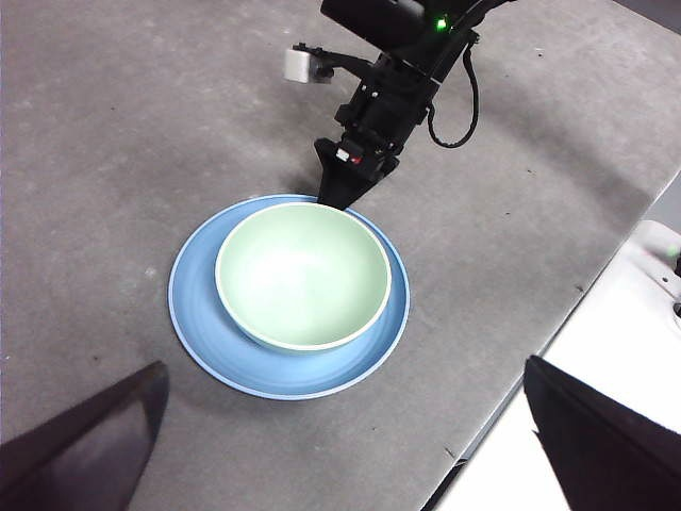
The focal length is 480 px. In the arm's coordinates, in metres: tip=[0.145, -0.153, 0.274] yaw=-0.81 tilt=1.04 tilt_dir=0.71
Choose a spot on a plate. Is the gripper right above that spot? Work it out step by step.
Plate: pixel (196, 309)
Going straight down, the gripper lands: below the picture
Gap right in the picture ≈ -0.107 m
Gap up in the picture ≈ 0.166 m
Picture right, in the arm's axes = (cos(yaw), sin(yaw)) = (cos(-0.81), sin(-0.81)) = (0.689, -0.724)
Picture up, in the arm's axes = (-sin(yaw), cos(yaw)) = (0.724, 0.689)
Move = gap right · picture right + gap up · picture up = -0.107 · (0.689, -0.724) + 0.166 · (0.724, 0.689) = (0.046, 0.192) m
Target = tip + move = (0.145, -0.153) + (0.046, 0.192) = (0.191, 0.039) m
Distance to move = √(0.046² + 0.192²) = 0.197 m
Lined up (within 0.02 m)? 0.197 ≥ 0.02, so no
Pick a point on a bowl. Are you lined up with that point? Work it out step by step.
Bowl: pixel (304, 278)
Going straight down, the gripper lands: below the picture
Gap right in the picture ≈ -0.018 m
Gap up in the picture ≈ 0.205 m
Picture right, in the arm's axes = (cos(yaw), sin(yaw)) = (cos(-0.81), sin(-0.81)) = (0.689, -0.724)
Picture up, in the arm's axes = (-sin(yaw), cos(yaw)) = (0.724, 0.689)
Move = gap right · picture right + gap up · picture up = -0.018 · (0.689, -0.724) + 0.205 · (0.724, 0.689) = (0.136, 0.154) m
Target = tip + move = (0.145, -0.153) + (0.136, 0.154) = (0.281, 0.001) m
Distance to move = √(0.136² + 0.154²) = 0.205 m
Lined up (within 0.02 m)? 0.205 ≥ 0.02, so no
